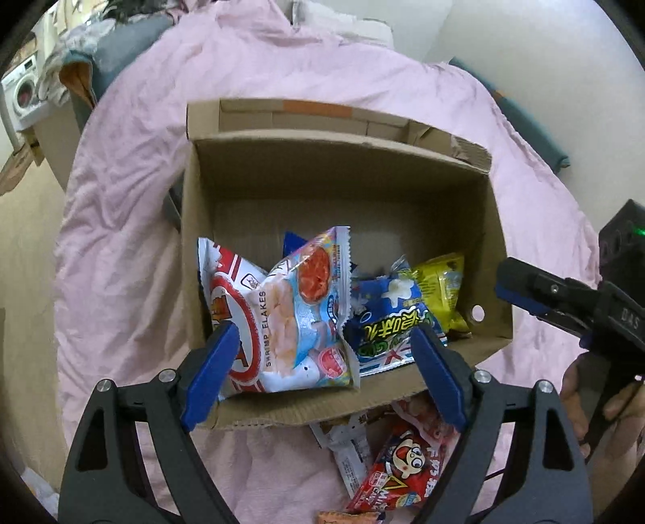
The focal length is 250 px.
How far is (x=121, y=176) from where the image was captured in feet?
0.763

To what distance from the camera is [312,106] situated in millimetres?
293

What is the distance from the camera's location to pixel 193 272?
13.2 centimetres

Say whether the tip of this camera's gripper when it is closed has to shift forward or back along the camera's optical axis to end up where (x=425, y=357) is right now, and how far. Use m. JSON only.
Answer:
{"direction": "back", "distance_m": 0.038}

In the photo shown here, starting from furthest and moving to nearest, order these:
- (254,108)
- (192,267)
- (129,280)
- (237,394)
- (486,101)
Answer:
1. (486,101)
2. (254,108)
3. (129,280)
4. (237,394)
5. (192,267)

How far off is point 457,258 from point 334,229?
0.557ft

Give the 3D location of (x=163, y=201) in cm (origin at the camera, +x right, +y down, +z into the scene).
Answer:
(-19.3, -6.9, 24.8)

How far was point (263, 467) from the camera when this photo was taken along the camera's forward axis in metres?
0.156

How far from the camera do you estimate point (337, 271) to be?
173 mm

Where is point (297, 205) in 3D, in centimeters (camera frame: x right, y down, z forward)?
(-2.7, -5.5, 25.1)

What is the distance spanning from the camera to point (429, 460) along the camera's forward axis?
0.537 ft

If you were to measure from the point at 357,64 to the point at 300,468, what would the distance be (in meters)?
0.965

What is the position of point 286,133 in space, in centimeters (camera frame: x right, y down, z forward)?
(-2.5, -8.5, 15.2)

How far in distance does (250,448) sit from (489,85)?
154.2cm

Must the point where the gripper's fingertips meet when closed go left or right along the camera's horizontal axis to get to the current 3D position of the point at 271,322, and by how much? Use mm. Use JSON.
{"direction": "left", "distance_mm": 30}

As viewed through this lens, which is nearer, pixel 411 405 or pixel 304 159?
pixel 304 159

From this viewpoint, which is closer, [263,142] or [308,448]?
[263,142]

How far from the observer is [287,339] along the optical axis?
0.145m

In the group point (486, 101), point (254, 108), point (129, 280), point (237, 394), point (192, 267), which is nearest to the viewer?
point (192, 267)

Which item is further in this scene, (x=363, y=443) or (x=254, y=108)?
(x=254, y=108)

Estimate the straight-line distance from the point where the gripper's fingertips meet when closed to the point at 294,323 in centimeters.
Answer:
2.7

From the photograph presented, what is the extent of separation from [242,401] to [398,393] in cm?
10.9

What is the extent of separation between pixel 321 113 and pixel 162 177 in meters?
0.232

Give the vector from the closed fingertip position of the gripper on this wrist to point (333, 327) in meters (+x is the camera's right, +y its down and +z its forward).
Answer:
(0.007, 0.012, 0.035)

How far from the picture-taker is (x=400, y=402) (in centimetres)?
20.2

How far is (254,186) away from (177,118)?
0.804ft

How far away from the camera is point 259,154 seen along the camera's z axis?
6.26 inches
